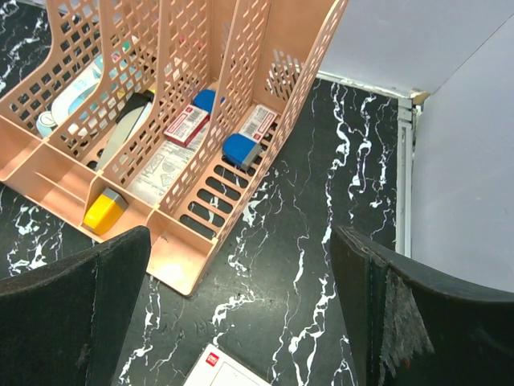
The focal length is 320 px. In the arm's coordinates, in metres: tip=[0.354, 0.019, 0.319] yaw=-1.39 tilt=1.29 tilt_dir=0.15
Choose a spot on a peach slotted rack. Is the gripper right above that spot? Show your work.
Peach slotted rack: pixel (258, 51)
Spot straight below the gripper: (221, 297)
Offset right in the image: about 0.032 m
Offset up in the image: about 0.293 m
Image right, in the arm's axes = (cos(yaw), sin(yaw)) = (cos(-1.39), sin(-1.39)) = (0.180, -0.984)
Image up, in the arm's axes = (-sin(yaw), cos(yaw)) = (0.984, 0.180)
Move = offset right * image right + offset up * image up = 0.032 * (0.180, -0.984) + 0.293 * (0.984, 0.180) = (0.294, 0.021) m
Target = tip + move = (0.354, 0.019) + (0.294, 0.021) = (0.648, 0.040) m
Distance to move = sqrt(0.294^2 + 0.021^2) = 0.295 m
Lined up (within 0.02 m)? 0.295 >= 0.02, so no
